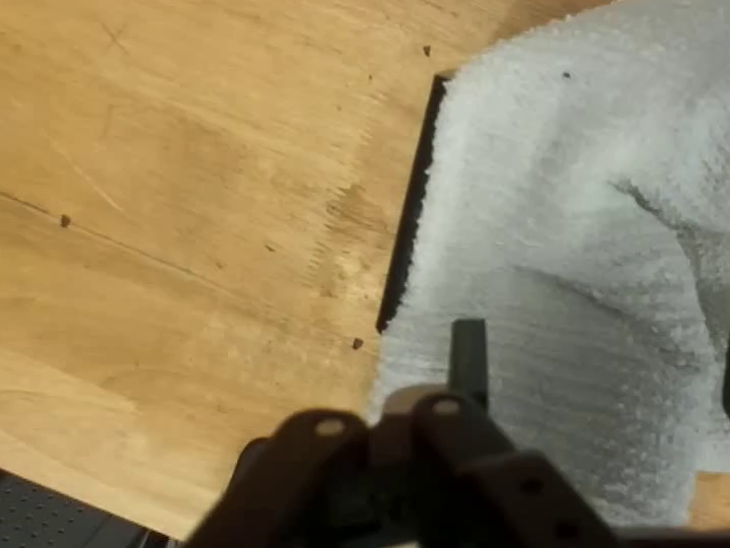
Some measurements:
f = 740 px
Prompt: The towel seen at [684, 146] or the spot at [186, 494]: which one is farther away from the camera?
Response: the spot at [186, 494]

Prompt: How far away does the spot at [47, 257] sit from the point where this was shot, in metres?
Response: about 0.392 m

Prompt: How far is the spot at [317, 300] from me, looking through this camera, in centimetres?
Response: about 36.8 cm

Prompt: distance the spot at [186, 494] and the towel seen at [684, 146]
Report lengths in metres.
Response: about 0.336 m

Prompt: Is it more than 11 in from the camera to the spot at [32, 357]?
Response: yes

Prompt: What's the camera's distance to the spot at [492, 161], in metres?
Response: about 0.187 m

